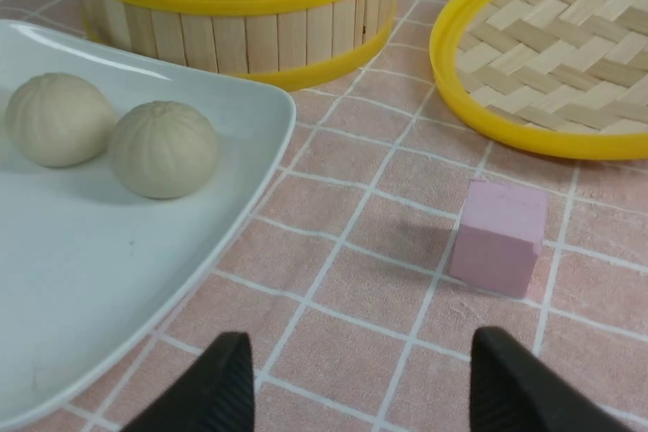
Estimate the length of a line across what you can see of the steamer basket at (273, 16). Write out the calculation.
Physical size ≈ 20.7 cm
Edges: (83, 19), (392, 19)
Apparent size = 392 - 83 = 309 px
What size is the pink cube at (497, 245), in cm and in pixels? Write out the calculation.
Physical size ≈ 4.9 cm
Edges: (487, 290), (512, 185)
Apparent size = sqrt((512 - 487)^2 + (290 - 185)^2) = 108 px
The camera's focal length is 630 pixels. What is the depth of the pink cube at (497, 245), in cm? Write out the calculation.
Distance from the camera = focal length * physical size / apparent size = 630 * 4.9 / 108 = 28.6 cm
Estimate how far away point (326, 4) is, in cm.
38.0
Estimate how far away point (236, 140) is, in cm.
35.1
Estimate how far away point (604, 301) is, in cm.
28.4
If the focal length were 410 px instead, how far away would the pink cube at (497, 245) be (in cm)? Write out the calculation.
Distance from the camera = focal length * physical size / apparent size = 410 * 4.9 / 108 = 18.6 cm
